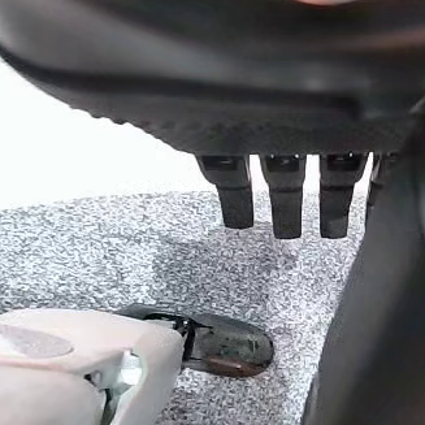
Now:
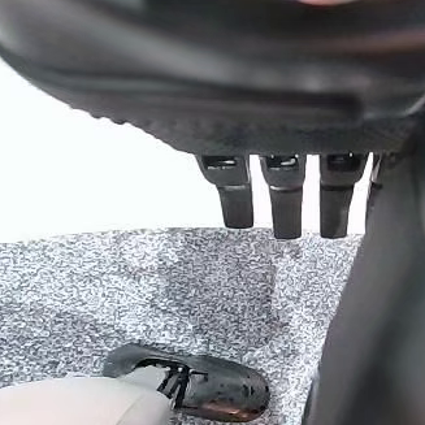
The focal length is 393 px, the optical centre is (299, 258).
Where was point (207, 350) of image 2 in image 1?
[210, 308]
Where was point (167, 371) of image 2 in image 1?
[172, 323]
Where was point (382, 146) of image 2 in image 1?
on the gripper
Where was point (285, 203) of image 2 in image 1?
on the gripper
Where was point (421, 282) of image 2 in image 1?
on the gripper
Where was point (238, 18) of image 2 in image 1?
on the gripper
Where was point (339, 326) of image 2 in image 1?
on the gripper
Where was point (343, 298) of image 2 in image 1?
on the gripper
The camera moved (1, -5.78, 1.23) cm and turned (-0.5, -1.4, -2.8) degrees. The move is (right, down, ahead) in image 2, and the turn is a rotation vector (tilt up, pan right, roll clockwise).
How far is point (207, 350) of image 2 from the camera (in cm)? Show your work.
Same point in image 1: (210, 308)
Lens distortion: small
With the camera's turn undone = (210, 308) rotated by (0.5, 1.4, 2.8) degrees = (218, 300)
Shift in y = 300 - 350 = -50 px
Pixels from centre = 300 - 258 = 42 px
Depth = (focal length * move down - pixels from centre * move ahead) / shift = (393 * (-5.78) - 42 * 1.23) / (-50) = (-2271.54 - 51.66) / (-50) = -2323.2 / (-50) = 46.5 cm
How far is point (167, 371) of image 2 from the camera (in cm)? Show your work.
Same point in image 1: (172, 323)
Lens distortion: small
With the camera's turn undone = (172, 323) rotated by (0.5, 1.4, 2.8) degrees = (180, 313)
Shift in y = 313 - 371 = -58 px
Pixels from centre = 313 - 258 = 55 px
Depth = (focal length * move down - pixels from centre * move ahead) / shift = (393 * (-5.78) - 55 * 1.23) / (-58) = (-2271.54 - 67.65) / (-58) = -2339.19 / (-58) = 40.3 cm
